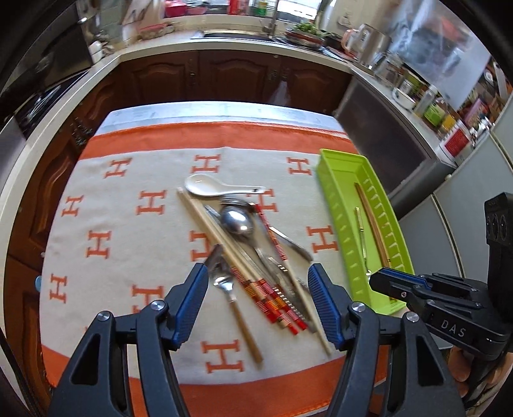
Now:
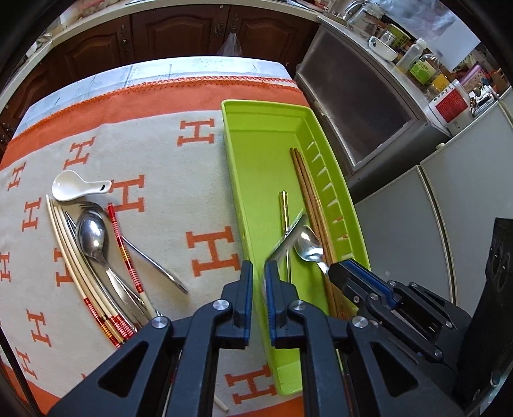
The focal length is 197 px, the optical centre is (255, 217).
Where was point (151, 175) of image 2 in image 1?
[276, 190]
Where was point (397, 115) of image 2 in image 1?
[415, 155]
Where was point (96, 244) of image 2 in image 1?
[244, 228]
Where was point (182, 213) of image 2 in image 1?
[302, 215]
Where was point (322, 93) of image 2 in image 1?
[355, 136]
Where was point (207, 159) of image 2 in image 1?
[310, 185]
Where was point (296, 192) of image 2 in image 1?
[360, 209]
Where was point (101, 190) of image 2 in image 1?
[252, 192]
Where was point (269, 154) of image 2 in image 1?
[343, 185]
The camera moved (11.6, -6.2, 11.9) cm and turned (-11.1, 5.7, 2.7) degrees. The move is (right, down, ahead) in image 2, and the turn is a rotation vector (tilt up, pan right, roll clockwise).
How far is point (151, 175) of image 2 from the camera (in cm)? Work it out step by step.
Match in image 1: (276, 190)
Lens distortion: too large to triangulate
Depth ≈ 19.3 cm
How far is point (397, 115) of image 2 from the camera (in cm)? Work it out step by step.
Match in image 1: (415, 155)
Lens distortion: too large to triangulate
Depth ≈ 38.2 cm
